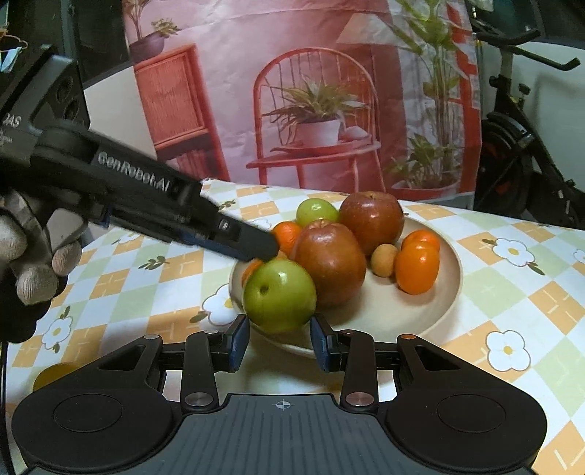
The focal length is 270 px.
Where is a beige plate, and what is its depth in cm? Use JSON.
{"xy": [384, 312], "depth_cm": 19.3}
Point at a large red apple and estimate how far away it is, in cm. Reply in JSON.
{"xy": [372, 215], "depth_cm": 22.4}
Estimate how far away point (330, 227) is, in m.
0.196
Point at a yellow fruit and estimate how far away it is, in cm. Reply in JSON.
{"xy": [384, 254], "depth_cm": 21.3}
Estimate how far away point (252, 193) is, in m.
0.485
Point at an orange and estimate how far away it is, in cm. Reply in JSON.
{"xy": [417, 262], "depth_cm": 18.4}
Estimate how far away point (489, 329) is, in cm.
15.4
